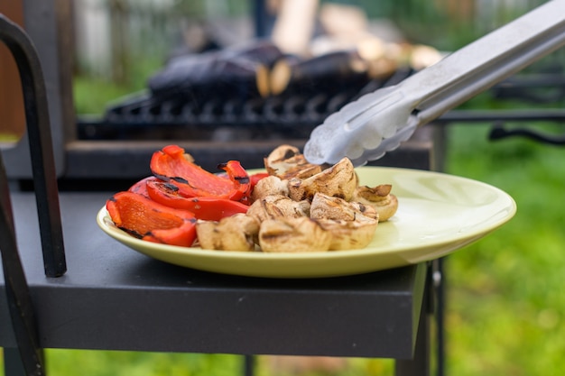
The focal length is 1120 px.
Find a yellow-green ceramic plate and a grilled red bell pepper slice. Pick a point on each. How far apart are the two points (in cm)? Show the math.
Yellow-green ceramic plate: at (393, 243), depth ≈ 68.6 cm
Grilled red bell pepper slice: at (193, 203), depth ≈ 68.8 cm
Offset in the image plane ≈ 12.5 cm
Depth offset = 68.8 - 68.6 = 0.2 cm
Total distance = sqrt(offset in the image plane^2 + depth offset^2) = sqrt(12.5^2 + 0.2^2) = 12.5 cm
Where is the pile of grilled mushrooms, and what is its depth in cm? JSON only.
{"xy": [302, 210], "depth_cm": 68.7}
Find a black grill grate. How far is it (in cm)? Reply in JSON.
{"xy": [225, 115], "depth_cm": 117.8}
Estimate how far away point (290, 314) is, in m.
0.635
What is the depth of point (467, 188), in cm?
76.2
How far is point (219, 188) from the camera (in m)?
0.733
